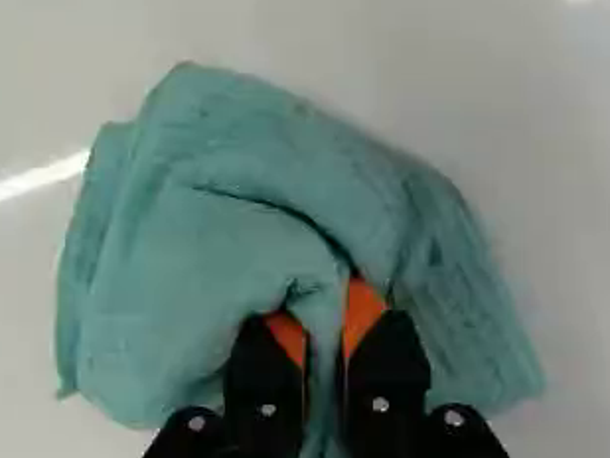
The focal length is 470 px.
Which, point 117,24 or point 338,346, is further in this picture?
point 117,24

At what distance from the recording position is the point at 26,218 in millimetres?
266

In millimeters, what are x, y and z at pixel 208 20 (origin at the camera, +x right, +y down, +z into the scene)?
(-49, -106, 238)

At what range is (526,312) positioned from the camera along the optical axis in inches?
7.73

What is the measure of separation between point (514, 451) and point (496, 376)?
42mm

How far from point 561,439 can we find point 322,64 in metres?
0.194

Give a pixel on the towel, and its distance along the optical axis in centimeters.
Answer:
(204, 249), 16.0 centimeters

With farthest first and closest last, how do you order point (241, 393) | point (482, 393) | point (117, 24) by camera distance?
point (117, 24) > point (482, 393) > point (241, 393)

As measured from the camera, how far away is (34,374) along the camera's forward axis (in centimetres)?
26.3

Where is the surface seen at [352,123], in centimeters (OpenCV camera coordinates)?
(2.2, -4.9, 21.7)

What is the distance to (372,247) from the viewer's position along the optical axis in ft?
0.546

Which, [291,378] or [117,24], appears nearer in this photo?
[291,378]

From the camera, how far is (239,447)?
0.119m

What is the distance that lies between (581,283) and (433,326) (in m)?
0.067

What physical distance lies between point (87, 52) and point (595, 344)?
285mm

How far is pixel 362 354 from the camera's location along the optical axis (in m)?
0.136

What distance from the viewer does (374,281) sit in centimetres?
16.5

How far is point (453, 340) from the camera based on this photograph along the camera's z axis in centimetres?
18.1
